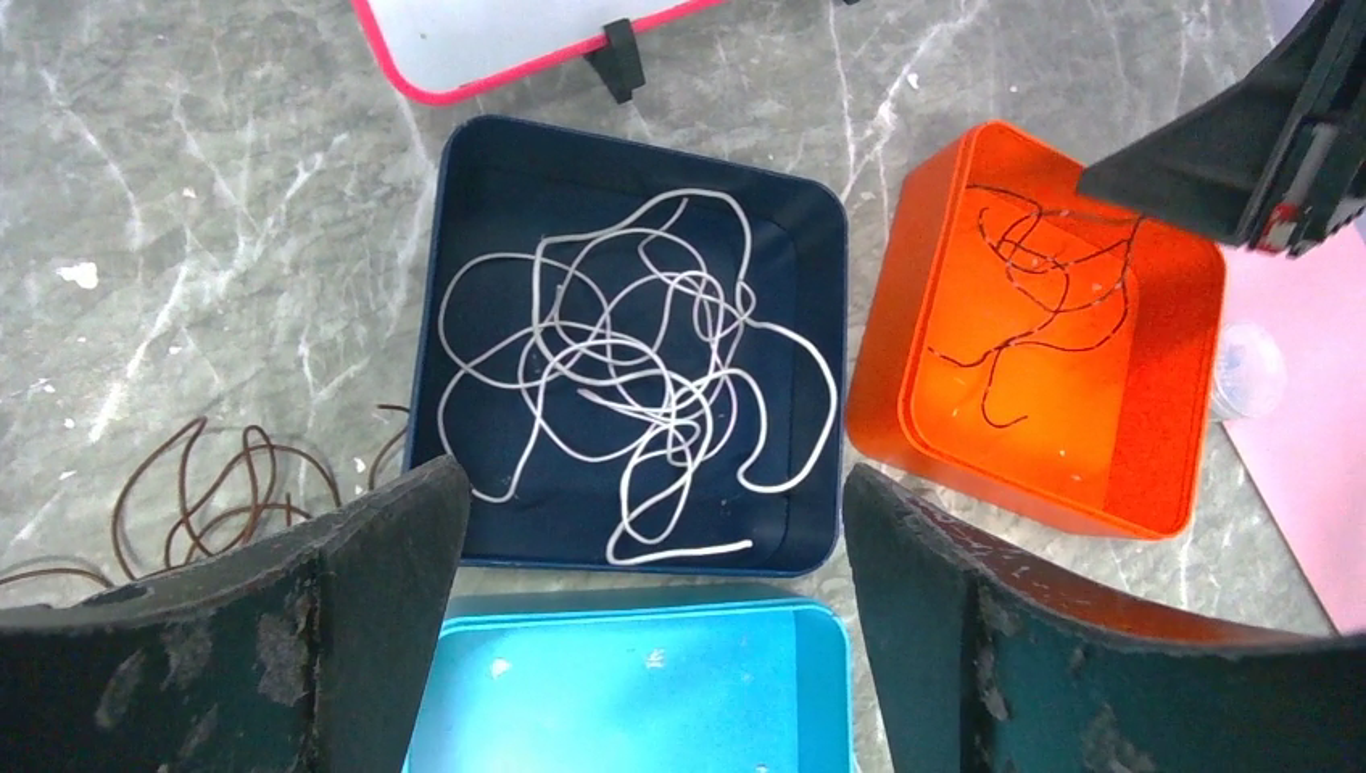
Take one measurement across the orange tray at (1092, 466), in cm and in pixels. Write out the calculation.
Real span ≈ 19.8 cm
Edge pixels: (878, 285), (1210, 373)
Apparent span = √((1210 − 878)² + (373 − 285)²) = 343 px
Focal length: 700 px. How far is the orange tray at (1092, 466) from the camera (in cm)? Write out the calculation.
Distance = focal length × real span / apparent span = 700 × 19.8 / 343 = 40.4 cm
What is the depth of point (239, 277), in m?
0.304
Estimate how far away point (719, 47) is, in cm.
38.8
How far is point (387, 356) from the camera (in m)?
0.317
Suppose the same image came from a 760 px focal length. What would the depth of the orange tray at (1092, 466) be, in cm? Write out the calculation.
Distance = focal length × real span / apparent span = 760 × 19.8 / 343 = 43.9 cm
